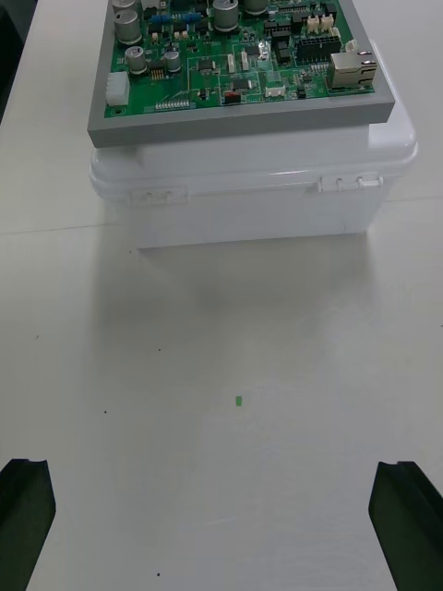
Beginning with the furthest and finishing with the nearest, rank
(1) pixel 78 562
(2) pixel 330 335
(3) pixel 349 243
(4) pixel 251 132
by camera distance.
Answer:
(3) pixel 349 243 > (2) pixel 330 335 > (1) pixel 78 562 > (4) pixel 251 132

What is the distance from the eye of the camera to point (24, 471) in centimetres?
8.7

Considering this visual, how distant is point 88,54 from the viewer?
53.6 cm

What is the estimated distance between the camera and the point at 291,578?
0.812ft

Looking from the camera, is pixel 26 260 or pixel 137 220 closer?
pixel 137 220

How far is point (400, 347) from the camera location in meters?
0.314

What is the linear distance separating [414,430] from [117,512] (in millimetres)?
238

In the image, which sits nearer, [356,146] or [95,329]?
[356,146]

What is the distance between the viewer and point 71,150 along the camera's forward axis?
444mm

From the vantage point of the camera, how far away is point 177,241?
1.175 ft

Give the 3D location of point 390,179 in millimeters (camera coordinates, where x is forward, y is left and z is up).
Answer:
(282, -137, 92)

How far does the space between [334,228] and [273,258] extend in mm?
65

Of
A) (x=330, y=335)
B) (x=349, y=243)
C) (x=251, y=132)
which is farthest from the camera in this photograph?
(x=349, y=243)

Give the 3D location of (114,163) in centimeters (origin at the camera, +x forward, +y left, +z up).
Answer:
(26.3, 7.4, 9.7)

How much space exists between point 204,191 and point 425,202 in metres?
0.250

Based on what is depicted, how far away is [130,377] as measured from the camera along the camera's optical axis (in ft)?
1.035

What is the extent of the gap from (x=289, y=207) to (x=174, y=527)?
0.881 feet

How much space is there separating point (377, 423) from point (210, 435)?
13.3 cm

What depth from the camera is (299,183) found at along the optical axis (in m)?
0.279

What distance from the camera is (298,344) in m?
0.320

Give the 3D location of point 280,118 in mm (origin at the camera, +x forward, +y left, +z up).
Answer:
(227, -40, 112)

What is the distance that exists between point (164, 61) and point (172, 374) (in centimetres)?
23.9

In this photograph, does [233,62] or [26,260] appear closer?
[233,62]
